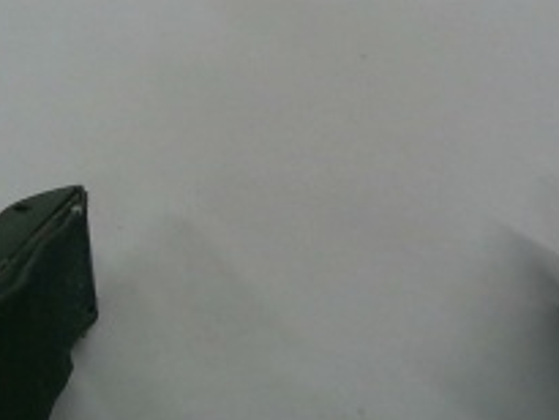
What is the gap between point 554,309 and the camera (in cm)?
10.3

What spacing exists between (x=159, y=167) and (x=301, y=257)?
3.3cm

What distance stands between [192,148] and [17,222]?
45 millimetres

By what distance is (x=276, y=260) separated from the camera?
0.107 m

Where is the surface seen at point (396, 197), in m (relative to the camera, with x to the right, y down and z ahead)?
(0.022, -0.002, 0.112)

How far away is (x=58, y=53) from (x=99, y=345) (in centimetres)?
6.5

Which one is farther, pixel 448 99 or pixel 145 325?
pixel 448 99

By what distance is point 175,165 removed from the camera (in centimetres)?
11.5

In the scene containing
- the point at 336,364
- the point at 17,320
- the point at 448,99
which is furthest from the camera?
the point at 448,99

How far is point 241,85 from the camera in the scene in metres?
0.123

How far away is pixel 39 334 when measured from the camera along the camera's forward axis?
0.073 metres

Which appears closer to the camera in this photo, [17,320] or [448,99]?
[17,320]

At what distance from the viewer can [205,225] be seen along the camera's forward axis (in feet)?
0.360

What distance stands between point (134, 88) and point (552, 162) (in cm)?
8.5

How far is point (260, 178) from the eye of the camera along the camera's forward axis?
4.48 inches

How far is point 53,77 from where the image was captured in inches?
4.90

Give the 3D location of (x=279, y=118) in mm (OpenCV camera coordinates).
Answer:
(0, -19, 120)

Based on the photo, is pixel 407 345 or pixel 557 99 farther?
pixel 557 99

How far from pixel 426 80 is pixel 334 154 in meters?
0.027

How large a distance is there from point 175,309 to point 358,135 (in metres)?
0.049

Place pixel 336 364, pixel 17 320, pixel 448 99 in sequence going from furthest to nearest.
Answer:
pixel 448 99 > pixel 336 364 > pixel 17 320

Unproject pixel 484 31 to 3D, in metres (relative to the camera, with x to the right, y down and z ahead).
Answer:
(0.046, -0.040, 0.130)

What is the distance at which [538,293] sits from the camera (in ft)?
0.341
